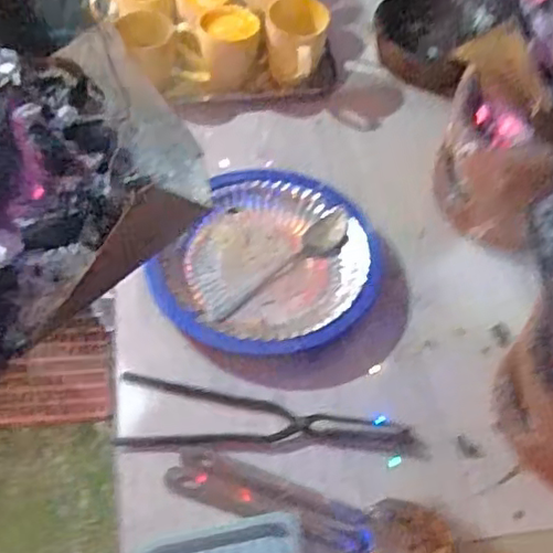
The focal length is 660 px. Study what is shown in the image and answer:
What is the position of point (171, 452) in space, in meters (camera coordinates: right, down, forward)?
(-0.101, 0.170, 0.628)

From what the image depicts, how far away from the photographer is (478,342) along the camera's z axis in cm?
71.7

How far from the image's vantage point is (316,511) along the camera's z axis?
0.600 metres

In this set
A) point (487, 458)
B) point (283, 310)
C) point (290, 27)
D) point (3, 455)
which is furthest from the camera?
point (3, 455)

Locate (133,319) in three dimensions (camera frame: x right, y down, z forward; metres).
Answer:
(-0.152, 0.046, 0.701)

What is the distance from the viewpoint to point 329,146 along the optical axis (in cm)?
92.2

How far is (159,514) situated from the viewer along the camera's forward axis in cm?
59.1

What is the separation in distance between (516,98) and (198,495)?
483mm

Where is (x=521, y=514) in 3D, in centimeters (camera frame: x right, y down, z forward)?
(23.0, 22.4, 60.7)

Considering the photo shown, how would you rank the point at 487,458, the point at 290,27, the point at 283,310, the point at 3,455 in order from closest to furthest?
the point at 487,458
the point at 283,310
the point at 290,27
the point at 3,455

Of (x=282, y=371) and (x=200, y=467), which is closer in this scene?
(x=200, y=467)

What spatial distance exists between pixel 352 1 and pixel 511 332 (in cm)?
59.6

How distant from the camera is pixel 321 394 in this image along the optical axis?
0.669 m

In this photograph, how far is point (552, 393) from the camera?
574 mm

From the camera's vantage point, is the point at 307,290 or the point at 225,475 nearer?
the point at 225,475

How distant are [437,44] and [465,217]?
31.7cm

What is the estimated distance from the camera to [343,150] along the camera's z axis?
0.922m

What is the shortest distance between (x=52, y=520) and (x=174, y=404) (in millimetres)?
844

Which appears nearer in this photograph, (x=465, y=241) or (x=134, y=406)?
(x=134, y=406)

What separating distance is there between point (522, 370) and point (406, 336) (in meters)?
0.148

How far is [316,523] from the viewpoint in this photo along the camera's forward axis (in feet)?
1.946

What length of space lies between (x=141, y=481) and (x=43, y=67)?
364 millimetres

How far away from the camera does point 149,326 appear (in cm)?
70.2
